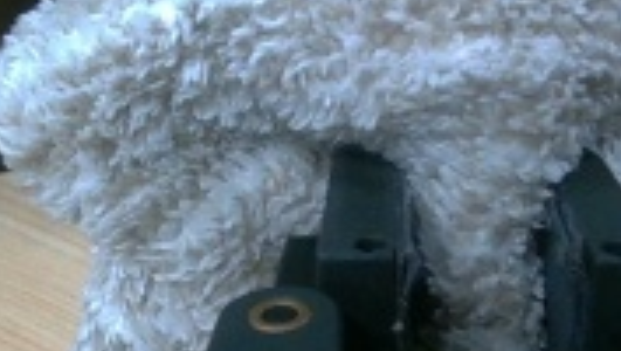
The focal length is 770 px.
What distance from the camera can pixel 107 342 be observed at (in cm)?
12.0

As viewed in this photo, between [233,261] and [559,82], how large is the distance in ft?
0.165

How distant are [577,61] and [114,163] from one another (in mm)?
62

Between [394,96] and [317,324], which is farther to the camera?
[394,96]

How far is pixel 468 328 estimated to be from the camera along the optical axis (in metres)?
0.092

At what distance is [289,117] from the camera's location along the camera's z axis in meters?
0.099

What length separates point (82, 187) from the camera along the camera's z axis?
0.109 metres

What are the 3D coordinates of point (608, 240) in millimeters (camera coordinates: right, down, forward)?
(31, 7, 78)

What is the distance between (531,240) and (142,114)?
0.170 feet

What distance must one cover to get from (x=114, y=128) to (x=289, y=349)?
1.87 inches

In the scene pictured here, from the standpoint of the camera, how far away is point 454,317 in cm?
9.2

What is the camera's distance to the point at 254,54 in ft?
0.317

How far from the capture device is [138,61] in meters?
0.098

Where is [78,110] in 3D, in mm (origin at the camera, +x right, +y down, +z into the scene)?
(-29, -8, 101)

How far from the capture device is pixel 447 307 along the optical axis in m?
0.093

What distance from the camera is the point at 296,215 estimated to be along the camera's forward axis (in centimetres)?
10.5

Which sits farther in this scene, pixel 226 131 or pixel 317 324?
pixel 226 131

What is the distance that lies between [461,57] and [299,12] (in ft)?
0.069

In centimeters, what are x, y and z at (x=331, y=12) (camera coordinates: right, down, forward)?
(0.3, -2.0, 9.5)

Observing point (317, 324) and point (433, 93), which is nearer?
point (317, 324)

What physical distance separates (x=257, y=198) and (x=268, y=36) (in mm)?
23
